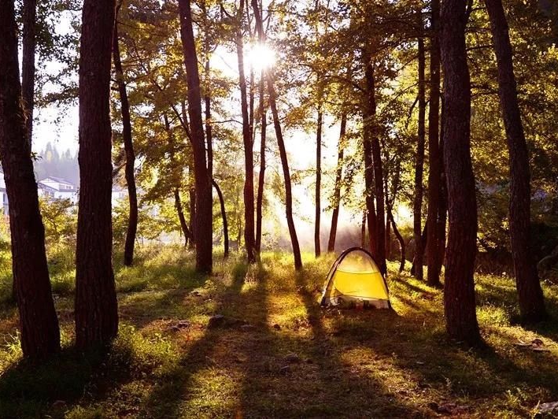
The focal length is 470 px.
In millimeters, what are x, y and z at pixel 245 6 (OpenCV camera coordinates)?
(-1318, -8068, 18723)

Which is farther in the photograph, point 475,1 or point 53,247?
point 53,247

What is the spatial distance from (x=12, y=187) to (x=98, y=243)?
1290 millimetres

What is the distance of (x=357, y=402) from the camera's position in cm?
542

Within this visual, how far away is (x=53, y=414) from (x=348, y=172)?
1124 cm

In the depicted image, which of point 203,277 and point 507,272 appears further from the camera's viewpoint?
point 507,272

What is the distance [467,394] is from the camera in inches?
219

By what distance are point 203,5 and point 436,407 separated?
1572 cm

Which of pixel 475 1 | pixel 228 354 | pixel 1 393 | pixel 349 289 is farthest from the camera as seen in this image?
pixel 475 1

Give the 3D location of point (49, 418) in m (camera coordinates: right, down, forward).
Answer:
(-2.29, 2.09, 4.69)

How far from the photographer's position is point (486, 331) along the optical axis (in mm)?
8323

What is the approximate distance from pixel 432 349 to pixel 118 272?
11.3 metres

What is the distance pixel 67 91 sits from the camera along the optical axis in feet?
48.0

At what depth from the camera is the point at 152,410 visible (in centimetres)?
509

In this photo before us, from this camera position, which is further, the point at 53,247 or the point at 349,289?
the point at 53,247

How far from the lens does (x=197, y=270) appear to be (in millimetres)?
15086

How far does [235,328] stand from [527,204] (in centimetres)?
604

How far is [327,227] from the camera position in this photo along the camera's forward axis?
3798 centimetres

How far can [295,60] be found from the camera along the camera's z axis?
12.5 m

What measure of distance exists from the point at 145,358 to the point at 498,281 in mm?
12430

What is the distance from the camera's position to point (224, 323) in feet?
29.8

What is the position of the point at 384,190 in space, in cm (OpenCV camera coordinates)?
(324, -59, 1451)

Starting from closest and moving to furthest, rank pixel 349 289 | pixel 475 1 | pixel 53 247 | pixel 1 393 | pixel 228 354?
pixel 1 393 < pixel 228 354 < pixel 349 289 < pixel 475 1 < pixel 53 247
